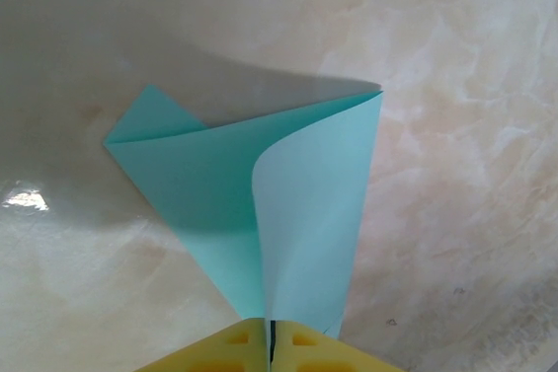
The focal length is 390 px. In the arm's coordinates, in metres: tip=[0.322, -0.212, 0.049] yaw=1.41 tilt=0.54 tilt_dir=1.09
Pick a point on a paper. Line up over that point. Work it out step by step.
Paper: at (260, 194)
Going straight down, the gripper lands at: (216, 256)
Offset right in the picture: about 0.014 m
Offset up in the picture: about 0.019 m
Picture right, in the arm's axes = (cos(yaw), sin(yaw)) = (cos(1.41), sin(1.41)) = (0.160, 0.987)
Picture up, in the arm's axes = (-sin(yaw), cos(yaw)) = (-0.987, 0.160)
Move = offset right * picture right + offset up * picture up = 0.014 * (0.160, 0.987) + 0.019 * (-0.987, 0.160) = (-0.017, 0.017) m
Target = tip + move = (0.322, -0.212) + (-0.017, 0.017) = (0.305, -0.195) m
Length of the move = sqrt((-0.017)^2 + 0.017^2) = 0.024 m
Lined up before moving (within 0.02 m)? 0.024 >= 0.02, so no
